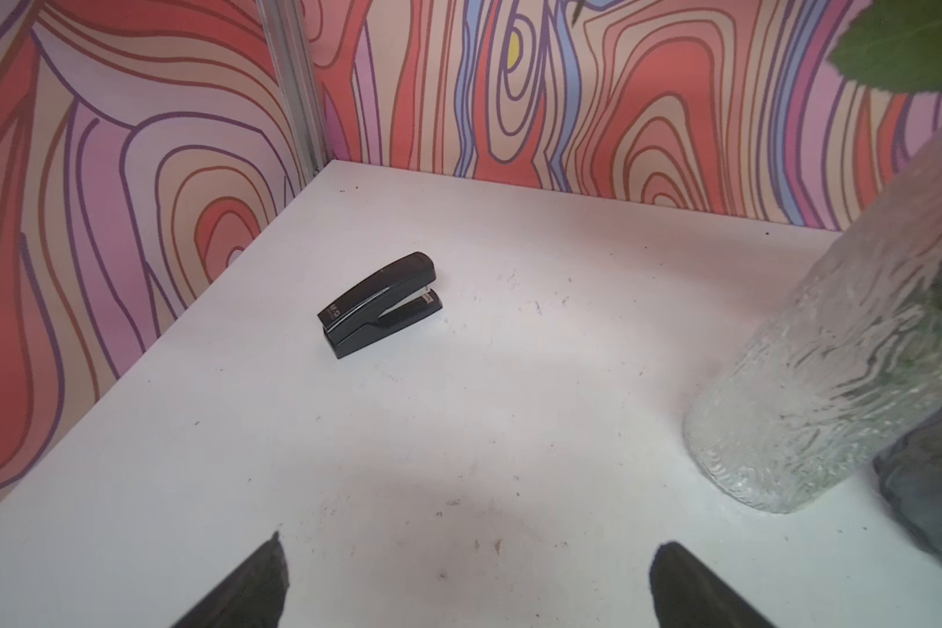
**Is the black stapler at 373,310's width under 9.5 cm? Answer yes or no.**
Yes

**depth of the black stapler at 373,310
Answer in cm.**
30.8 cm

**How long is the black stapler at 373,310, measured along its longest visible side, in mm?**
97 mm

